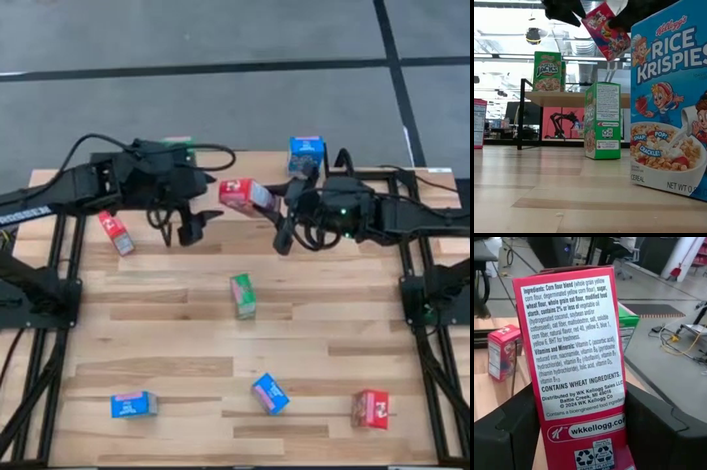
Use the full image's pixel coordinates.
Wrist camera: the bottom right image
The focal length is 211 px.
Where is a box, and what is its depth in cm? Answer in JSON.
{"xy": [592, 444], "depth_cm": 9.4}
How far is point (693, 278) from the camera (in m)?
5.27
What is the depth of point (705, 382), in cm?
204.9
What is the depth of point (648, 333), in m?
2.67
